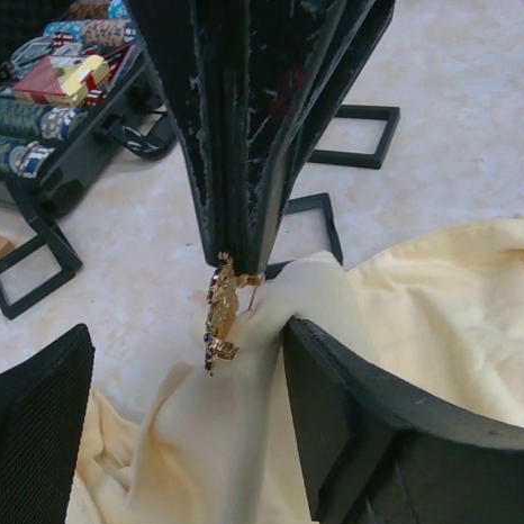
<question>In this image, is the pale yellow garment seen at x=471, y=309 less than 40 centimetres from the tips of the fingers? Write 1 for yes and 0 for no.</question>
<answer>1</answer>
